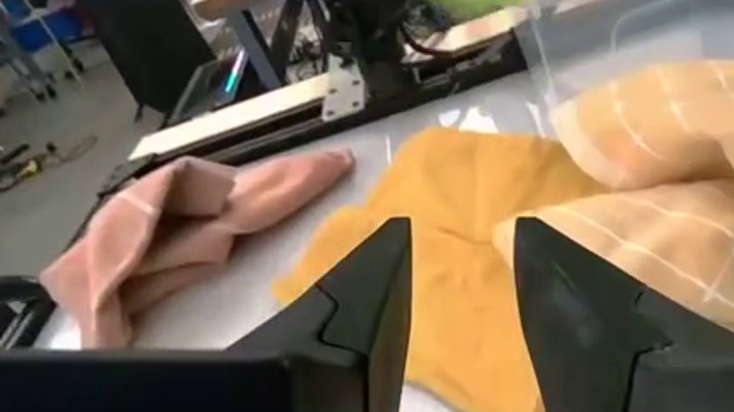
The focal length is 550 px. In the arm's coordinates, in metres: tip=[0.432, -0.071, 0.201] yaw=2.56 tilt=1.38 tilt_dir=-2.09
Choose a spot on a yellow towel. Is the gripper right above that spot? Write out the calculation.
Yellow towel: at (466, 180)
Going straight down, the gripper lands: below the picture
Offset right in the picture ≈ -0.036 m
Offset up in the picture ≈ 0.293 m
Picture right, in the arm's axes = (cos(yaw), sin(yaw)) = (cos(2.56), sin(2.56)) = (-0.836, 0.549)
Picture up, in the arm's axes = (-sin(yaw), cos(yaw)) = (-0.549, -0.836)
Move = offset right * picture right + offset up * picture up = -0.036 * (-0.836, 0.549) + 0.293 * (-0.549, -0.836) = (-0.131, -0.265) m
Goal = tip + move = (0.432, -0.071) + (-0.131, -0.265) = (0.301, -0.336) m
Length of the move = sqrt((-0.131)^2 + (-0.265)^2) = 0.296 m
Lined up (within 0.02 m)? 0.296 >= 0.02, so no
